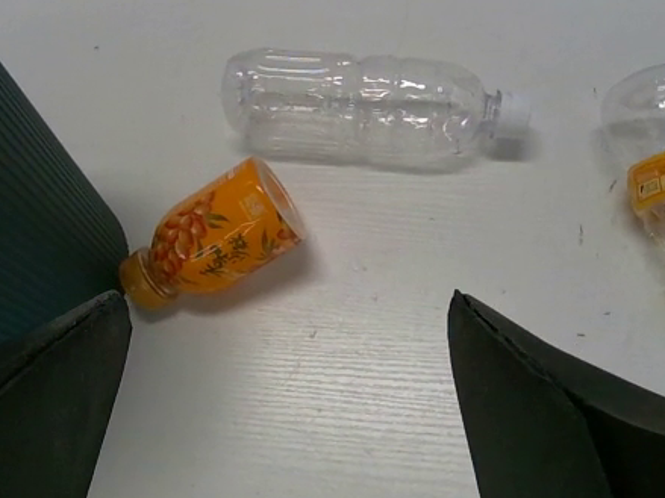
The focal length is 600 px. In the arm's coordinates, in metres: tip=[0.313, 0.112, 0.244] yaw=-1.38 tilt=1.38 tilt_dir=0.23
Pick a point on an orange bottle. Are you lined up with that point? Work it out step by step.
Orange bottle: at (215, 241)
Going straight down, the gripper lands at: (367, 452)
Error right in the picture ≈ -0.080 m
Error up in the picture ≈ 0.109 m
Picture right, in the arm's axes = (cos(yaw), sin(yaw)) = (cos(-1.38), sin(-1.38)) = (0.190, -0.982)
Picture up, in the arm's axes = (-sin(yaw), cos(yaw)) = (0.982, 0.190)
Move = error right × picture right + error up × picture up = -0.080 × (0.190, -0.982) + 0.109 × (0.982, 0.190) = (0.092, 0.099) m
Target = tip + move = (0.313, 0.112) + (0.092, 0.099) = (0.405, 0.211) m
Distance to move = √(0.092² + 0.099²) = 0.135 m
Lined up (within 0.02 m)? 0.135 ≥ 0.02, so no
